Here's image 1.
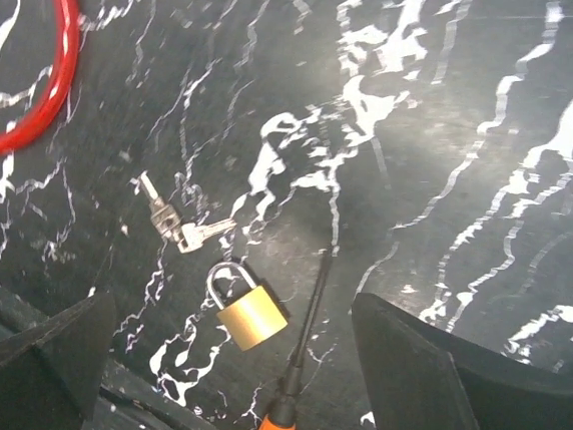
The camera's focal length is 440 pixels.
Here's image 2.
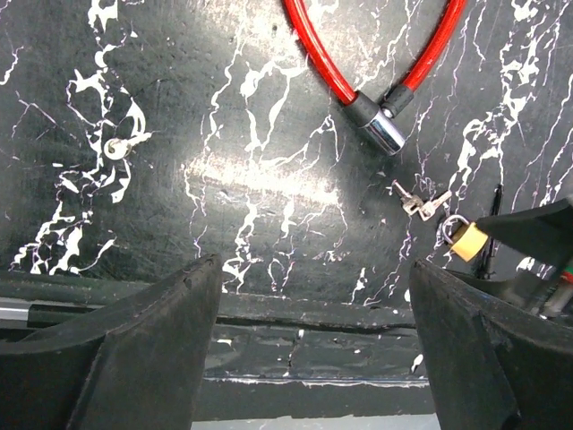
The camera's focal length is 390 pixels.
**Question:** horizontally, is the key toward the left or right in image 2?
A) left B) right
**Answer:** B)

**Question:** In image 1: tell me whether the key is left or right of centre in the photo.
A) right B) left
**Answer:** B)

